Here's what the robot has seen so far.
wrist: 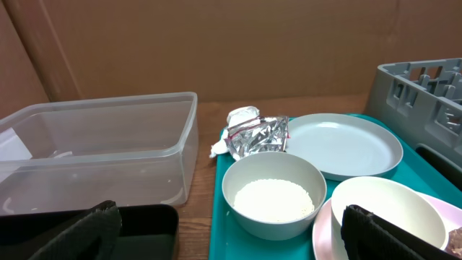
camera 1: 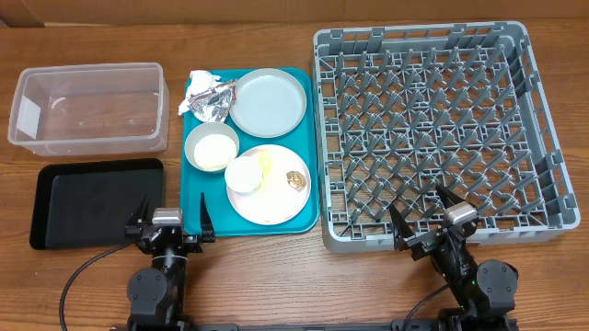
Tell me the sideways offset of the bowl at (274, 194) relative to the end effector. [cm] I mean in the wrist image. Right: 5.6 cm
